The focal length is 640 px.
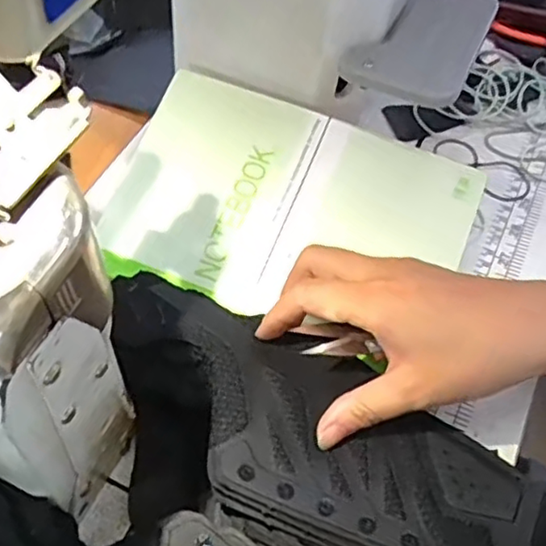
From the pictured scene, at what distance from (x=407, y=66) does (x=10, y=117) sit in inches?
9.59

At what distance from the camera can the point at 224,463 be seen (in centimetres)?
29.9

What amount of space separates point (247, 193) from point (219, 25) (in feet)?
0.344

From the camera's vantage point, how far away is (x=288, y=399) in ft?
1.071

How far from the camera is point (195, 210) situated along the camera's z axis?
0.393 metres

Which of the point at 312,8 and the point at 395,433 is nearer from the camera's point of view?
the point at 395,433

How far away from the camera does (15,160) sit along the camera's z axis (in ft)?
0.635

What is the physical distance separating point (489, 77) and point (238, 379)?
310 millimetres

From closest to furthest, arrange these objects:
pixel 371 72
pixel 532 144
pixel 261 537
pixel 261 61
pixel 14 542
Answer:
pixel 14 542 < pixel 261 537 < pixel 371 72 < pixel 261 61 < pixel 532 144

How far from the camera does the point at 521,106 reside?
18.65 inches

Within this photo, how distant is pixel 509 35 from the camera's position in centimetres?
50.7

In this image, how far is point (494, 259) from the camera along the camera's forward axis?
1.328 feet

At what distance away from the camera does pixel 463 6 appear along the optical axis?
395 mm

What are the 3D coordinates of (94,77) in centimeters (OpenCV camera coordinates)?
(-13.7, -15.0, 49.3)

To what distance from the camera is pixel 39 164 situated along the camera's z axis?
0.194 metres

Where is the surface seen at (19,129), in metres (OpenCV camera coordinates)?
(-0.079, -0.045, 0.200)

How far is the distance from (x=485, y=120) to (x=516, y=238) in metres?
0.109

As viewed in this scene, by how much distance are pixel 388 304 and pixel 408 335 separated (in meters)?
0.016

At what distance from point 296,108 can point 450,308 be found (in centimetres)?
18.2

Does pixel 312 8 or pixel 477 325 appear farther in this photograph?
pixel 312 8

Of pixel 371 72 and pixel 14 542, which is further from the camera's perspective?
pixel 371 72

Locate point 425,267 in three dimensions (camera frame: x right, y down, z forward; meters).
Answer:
(0.076, -0.003, 0.322)

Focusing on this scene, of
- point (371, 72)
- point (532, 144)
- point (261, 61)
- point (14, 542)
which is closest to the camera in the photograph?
point (14, 542)
